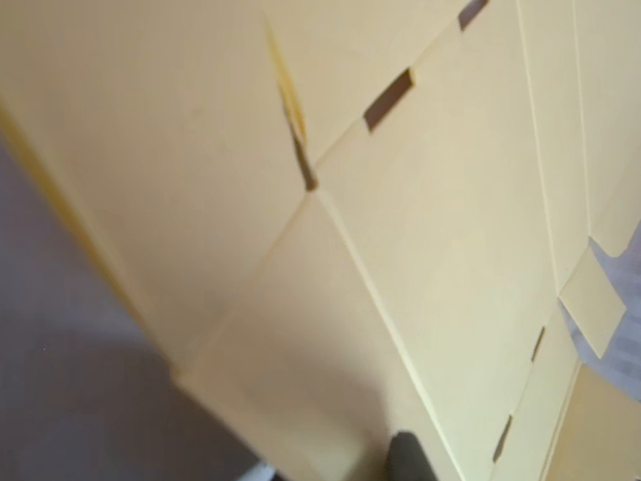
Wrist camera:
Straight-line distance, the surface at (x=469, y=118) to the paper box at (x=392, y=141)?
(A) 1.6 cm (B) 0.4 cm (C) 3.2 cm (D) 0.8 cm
(C) 3.2 cm
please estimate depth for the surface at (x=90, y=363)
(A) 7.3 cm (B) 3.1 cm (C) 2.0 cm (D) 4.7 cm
(A) 7.3 cm
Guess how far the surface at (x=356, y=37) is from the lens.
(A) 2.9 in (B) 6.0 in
(A) 2.9 in
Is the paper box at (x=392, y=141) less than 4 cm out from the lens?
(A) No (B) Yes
(A) No
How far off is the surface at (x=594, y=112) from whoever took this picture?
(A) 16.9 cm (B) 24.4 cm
(A) 16.9 cm
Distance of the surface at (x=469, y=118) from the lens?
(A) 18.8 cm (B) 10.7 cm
(B) 10.7 cm
